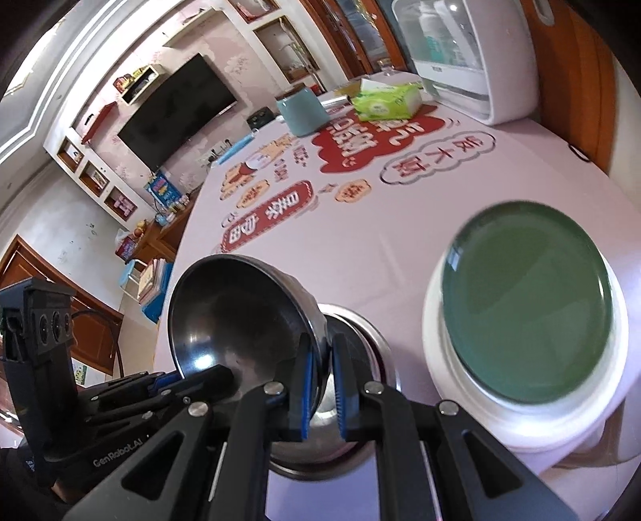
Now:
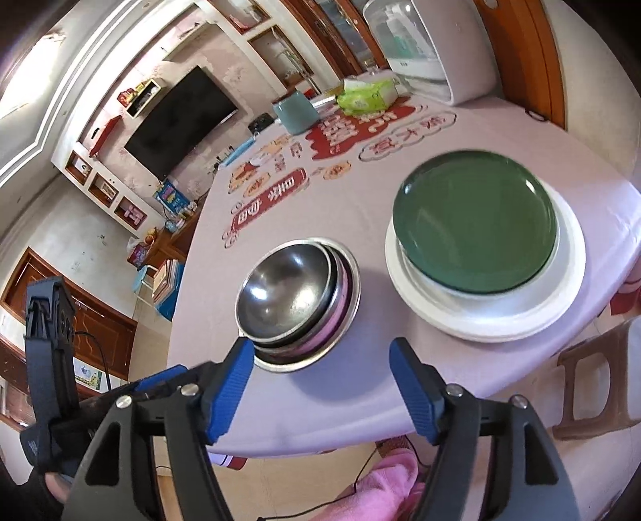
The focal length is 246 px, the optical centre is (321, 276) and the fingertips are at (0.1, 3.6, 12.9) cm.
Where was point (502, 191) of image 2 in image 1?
[566, 269]
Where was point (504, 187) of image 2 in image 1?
[568, 264]
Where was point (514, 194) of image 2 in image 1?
[578, 275]
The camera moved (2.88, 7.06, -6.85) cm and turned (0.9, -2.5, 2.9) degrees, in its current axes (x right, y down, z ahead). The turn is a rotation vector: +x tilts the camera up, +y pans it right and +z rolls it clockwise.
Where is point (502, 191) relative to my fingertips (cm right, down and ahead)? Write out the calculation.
In image 1: (566, 269)
Lens distortion: too large to triangulate
Depth by eye ≈ 18.6 cm
Right of the camera ≈ 18.2 cm
Down from the camera ≈ -8.5 cm
Offset = (right, down, depth) - fingertips = (18.2, -8.5, 18.6) - (0.1, 3.6, 12.9) = (18.1, -12.1, 5.7) cm
Between the fingers? no
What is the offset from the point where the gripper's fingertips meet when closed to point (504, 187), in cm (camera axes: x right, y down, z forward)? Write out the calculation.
In image 1: (568, 264)
Lens distortion: too large to triangulate
Depth by eye ≈ 18.7 cm
Right of the camera ≈ 18.6 cm
Down from the camera ≈ -9.0 cm
Offset = (right, down, depth) - fingertips = (18.6, -9.0, 18.7) - (0.1, 3.6, 12.9) = (18.5, -12.6, 5.8) cm
Between the fingers? no
